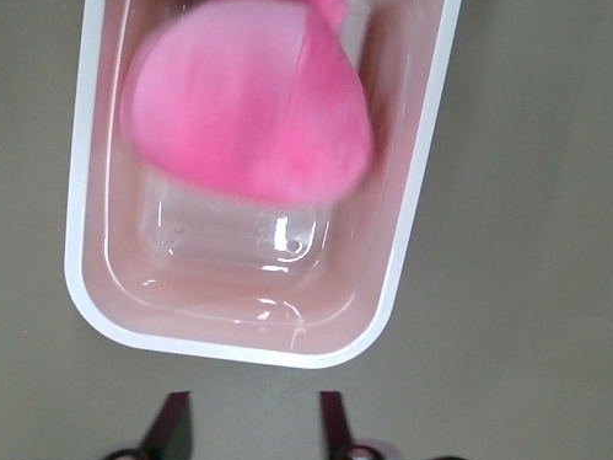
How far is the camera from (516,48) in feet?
1.553

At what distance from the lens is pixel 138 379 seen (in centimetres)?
48.4

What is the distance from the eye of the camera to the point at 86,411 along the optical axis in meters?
0.484

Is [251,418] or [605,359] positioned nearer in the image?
[251,418]

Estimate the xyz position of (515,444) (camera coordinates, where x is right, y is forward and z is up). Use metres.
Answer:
(0.246, 0.562, -0.254)

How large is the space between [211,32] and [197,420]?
1.278 feet

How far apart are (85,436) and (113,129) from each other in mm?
344

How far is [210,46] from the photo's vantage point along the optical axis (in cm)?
30.8

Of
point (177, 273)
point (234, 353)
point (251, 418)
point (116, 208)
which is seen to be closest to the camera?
point (234, 353)

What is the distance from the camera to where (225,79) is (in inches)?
12.16

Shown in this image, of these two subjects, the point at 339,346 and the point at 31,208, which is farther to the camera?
the point at 31,208

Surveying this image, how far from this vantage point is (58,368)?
18.54 inches

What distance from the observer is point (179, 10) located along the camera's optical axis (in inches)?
16.55

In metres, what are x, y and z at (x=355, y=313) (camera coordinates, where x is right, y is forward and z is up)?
(0.037, 0.368, -0.064)

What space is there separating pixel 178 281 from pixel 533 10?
422 millimetres

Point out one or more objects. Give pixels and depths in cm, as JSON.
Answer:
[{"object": "toy", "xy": [246, 101], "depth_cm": 31.1}]

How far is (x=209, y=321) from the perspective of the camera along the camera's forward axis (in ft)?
1.186

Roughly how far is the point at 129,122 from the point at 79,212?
71 mm
